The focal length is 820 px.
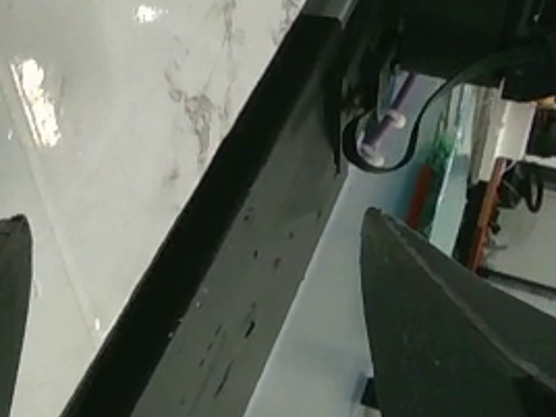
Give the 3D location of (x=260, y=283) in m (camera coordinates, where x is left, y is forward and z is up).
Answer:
(0.008, 0.344, -0.031)

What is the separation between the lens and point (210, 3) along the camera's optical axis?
227mm

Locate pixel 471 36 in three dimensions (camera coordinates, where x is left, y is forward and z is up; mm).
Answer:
(-96, 409, 86)

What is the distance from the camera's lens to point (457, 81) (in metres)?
0.43

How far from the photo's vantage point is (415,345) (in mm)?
114

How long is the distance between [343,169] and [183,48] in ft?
0.74

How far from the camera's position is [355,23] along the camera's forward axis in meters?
0.39

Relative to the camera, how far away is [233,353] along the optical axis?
0.33 m

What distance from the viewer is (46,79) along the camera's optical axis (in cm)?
15.8

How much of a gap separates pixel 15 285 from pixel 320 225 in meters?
0.30

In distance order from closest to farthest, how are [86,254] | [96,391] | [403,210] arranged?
1. [86,254]
2. [96,391]
3. [403,210]

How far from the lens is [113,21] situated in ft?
0.58

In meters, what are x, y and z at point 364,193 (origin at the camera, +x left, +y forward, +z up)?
(-0.053, 0.521, 0.010)

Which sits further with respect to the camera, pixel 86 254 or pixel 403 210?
pixel 403 210

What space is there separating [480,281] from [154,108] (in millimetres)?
121

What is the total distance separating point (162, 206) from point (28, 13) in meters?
0.10

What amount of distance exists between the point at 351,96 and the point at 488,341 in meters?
0.30

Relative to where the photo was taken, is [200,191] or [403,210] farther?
[403,210]

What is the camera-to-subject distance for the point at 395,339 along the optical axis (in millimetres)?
126

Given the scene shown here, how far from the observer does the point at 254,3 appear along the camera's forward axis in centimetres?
26.0

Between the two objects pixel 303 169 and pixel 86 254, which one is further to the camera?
pixel 303 169

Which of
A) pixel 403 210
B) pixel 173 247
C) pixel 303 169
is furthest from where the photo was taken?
pixel 403 210

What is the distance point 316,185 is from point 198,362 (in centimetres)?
12.7
